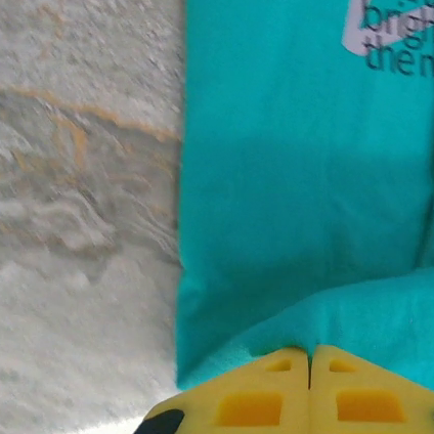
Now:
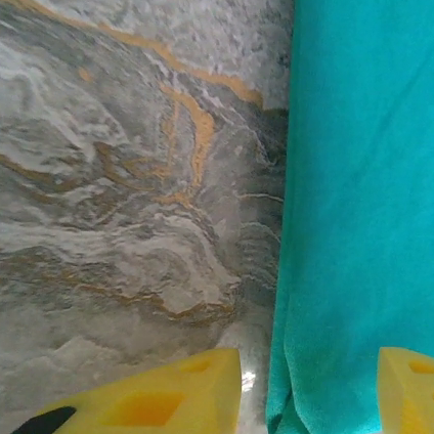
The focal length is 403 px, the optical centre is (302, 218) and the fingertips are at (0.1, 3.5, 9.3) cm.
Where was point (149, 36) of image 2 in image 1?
[38, 89]
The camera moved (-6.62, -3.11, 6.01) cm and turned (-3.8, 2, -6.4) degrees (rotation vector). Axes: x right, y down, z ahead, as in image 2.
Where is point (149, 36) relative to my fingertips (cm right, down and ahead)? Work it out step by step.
In image 1: (38, 89)
Lens distortion: small
With the camera's turn undone = (38, 89) rotated by (3.8, -2, 6.4) degrees = (29, 24)
Shift in x = 29 - 149 = -120 px
Pixels from centre = 29 - 302 = -273 px
Depth = (focal length * move right - pixels from centre * move ahead) / shift = (403 * (-6.62) - (-273) * 6.01) / (-120) = (-2667.86 - (-1640.73)) / (-120) = -1027.13 / (-120) = 8.6 cm
Right of the camera = (x - centre x) * depth / focal length = (149 - 302) * 8.6 / 403 = -3.3 cm
Down from the camera = (y - centre y) * depth / focal length = (36 - 218) * 8.6 / 403 = -3.9 cm
From the fingertips = (right, down, depth) - fingertips = (-3.3, -3.9, 8.6) - (0.1, 3.5, 9.3) = (-3.4, -7.4, -0.7) cm
Between the fingers? no
